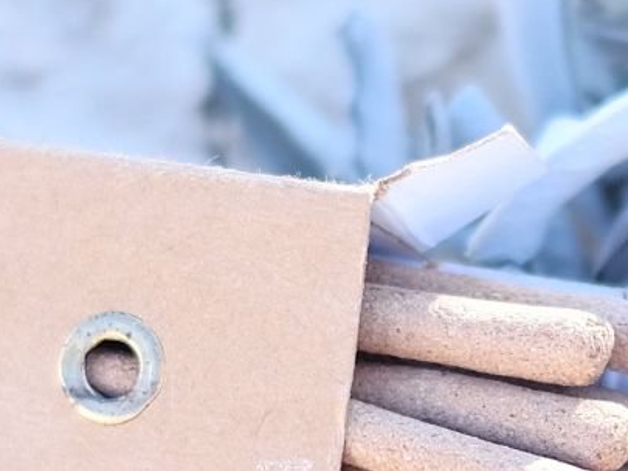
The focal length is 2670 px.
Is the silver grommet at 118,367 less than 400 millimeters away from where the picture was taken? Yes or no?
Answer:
Yes
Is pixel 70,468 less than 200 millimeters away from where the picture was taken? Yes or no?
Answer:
No
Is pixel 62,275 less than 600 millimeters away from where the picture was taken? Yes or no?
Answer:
Yes
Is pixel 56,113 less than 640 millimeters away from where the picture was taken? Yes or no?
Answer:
Yes
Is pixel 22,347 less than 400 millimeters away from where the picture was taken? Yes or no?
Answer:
Yes
